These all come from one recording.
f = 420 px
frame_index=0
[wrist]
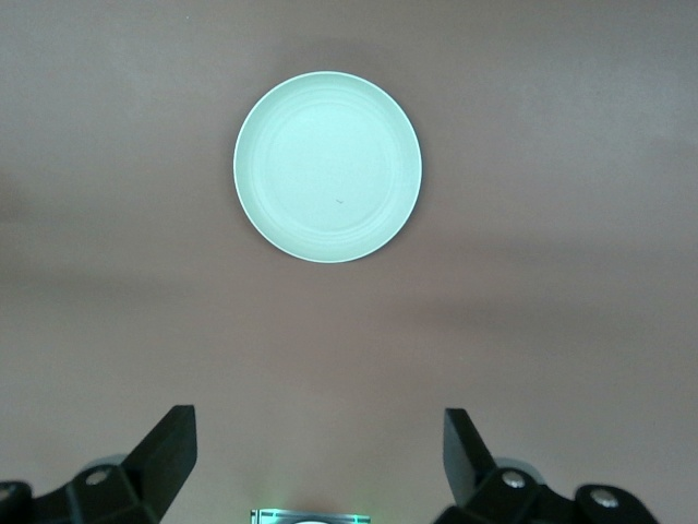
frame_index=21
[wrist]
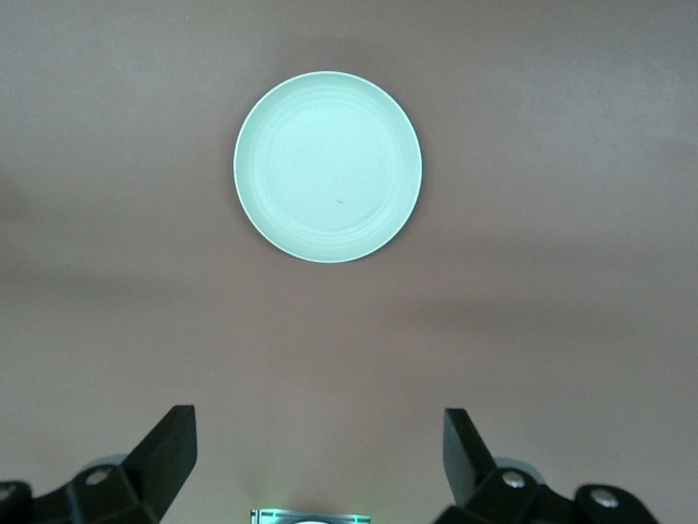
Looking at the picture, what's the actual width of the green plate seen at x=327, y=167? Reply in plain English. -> Maybe 22.6 cm.
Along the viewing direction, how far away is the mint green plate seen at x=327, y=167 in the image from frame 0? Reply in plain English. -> Maybe 52.1 cm.
